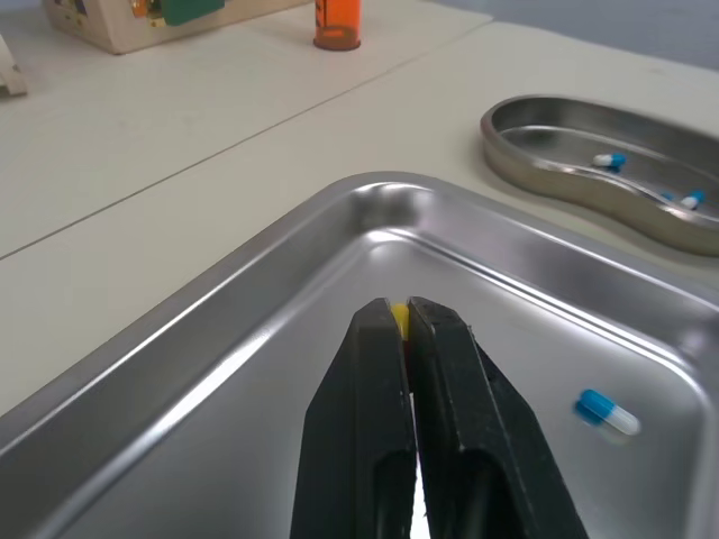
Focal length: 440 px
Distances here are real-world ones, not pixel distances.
How far is point (305,75) away from point (165,350)?
Answer: 32 centimeters.
From where this photo was taken, how far away is point (165,350)?
Answer: 15 centimeters.
Please report the distance between the lens and point (61,283).
Answer: 20 centimeters.
What's the depth to point (305,75)?
Answer: 40 centimeters.
Give me the depth of point (156,43).
Answer: 44 centimeters.
Compute the norm of the vector from point (137,151) to point (547,372).
Answer: 28 centimeters.
How long would a straight line from point (156,43) to point (61,283) be?
Answer: 35 centimeters.
Depth estimate for point (137,151), please.
Answer: 29 centimeters.
